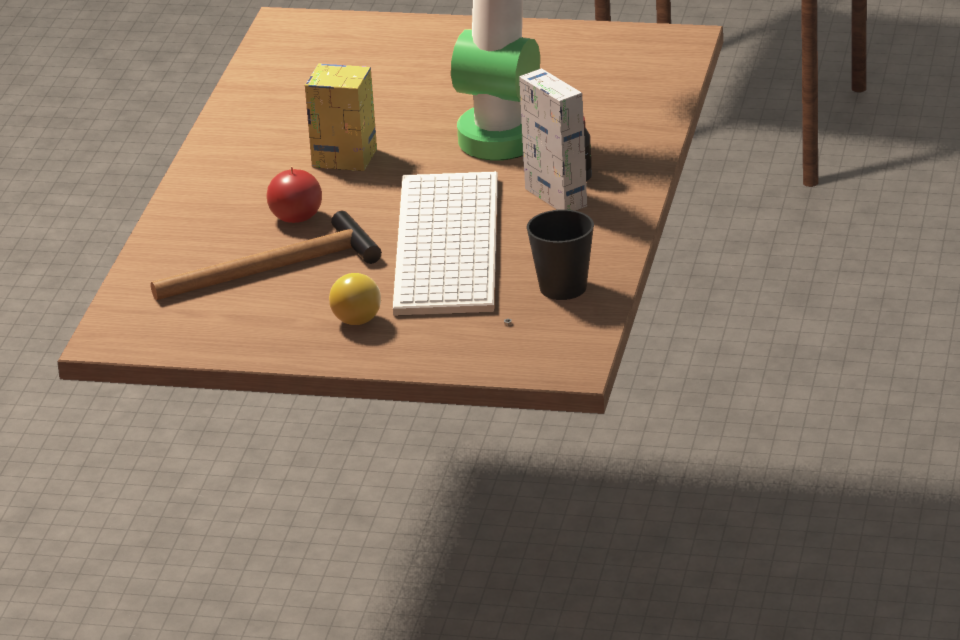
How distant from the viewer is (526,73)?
4.885 metres

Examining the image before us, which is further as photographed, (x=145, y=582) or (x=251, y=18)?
(x=251, y=18)

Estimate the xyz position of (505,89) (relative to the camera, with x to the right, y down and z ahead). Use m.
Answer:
(0.035, -0.316, 4.867)

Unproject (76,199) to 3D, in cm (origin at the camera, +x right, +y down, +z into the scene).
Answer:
(-73.8, -22.0, 649.9)

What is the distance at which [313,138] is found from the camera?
16.098ft

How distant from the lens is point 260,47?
5265 mm

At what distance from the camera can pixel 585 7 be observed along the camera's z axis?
7.077 metres

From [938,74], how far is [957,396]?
3.776 ft

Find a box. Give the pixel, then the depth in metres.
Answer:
[553, 140], 4.736 metres

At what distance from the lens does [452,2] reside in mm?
7130

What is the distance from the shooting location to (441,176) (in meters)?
4.853

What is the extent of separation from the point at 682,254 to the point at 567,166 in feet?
4.874

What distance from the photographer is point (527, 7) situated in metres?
7.092

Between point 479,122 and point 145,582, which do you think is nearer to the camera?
point 479,122

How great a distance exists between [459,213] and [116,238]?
1.720m

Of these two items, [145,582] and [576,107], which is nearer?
[576,107]

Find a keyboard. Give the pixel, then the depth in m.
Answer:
(446, 244), 4.696 m

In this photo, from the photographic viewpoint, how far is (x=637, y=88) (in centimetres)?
508.6

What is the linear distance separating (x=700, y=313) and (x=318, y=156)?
1.280m
